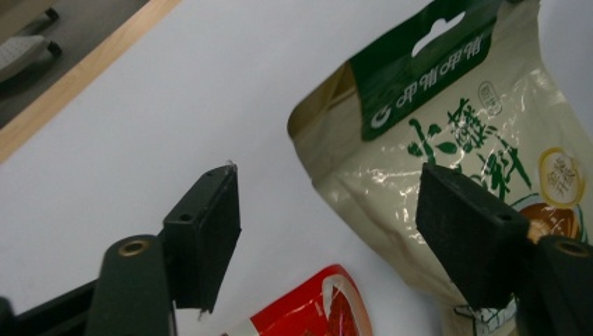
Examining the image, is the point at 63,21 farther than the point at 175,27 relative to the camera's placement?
Yes

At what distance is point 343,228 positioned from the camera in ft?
0.655

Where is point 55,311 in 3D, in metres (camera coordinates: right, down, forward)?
(-0.049, 0.029, 0.061)

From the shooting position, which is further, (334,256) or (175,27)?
(175,27)

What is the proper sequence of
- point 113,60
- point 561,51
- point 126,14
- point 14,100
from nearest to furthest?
1. point 561,51
2. point 113,60
3. point 14,100
4. point 126,14

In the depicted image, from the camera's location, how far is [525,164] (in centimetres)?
14.1

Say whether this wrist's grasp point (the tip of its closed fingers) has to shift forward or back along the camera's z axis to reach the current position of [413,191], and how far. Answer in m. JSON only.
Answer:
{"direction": "forward", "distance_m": 0.023}

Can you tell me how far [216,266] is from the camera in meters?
0.081

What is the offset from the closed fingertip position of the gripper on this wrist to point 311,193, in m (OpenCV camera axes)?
(0.001, 0.011, 0.103)

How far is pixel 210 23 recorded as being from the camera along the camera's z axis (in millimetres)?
337

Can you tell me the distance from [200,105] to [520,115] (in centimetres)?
24.0

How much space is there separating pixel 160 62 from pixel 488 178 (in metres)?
0.320

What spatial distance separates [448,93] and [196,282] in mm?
129

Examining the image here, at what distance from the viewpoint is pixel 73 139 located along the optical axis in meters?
0.293

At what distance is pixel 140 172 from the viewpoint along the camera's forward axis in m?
0.257

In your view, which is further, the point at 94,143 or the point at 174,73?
the point at 174,73

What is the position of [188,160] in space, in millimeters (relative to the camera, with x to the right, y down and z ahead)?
(-91, -6, 253)

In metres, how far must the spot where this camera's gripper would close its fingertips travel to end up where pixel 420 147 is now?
0.055

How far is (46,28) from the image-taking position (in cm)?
162.0

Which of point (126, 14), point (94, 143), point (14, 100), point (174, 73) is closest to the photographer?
point (94, 143)

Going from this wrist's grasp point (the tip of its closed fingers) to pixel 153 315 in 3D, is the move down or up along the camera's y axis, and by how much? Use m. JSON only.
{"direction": "down", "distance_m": 0.017}

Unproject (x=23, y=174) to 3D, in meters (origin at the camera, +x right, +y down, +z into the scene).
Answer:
(-0.259, 0.006, 0.284)

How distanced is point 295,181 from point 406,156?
3.97 inches

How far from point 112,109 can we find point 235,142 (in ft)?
0.485

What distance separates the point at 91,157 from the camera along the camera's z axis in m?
0.277

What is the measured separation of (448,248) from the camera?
8.5 centimetres

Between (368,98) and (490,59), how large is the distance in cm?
7.0
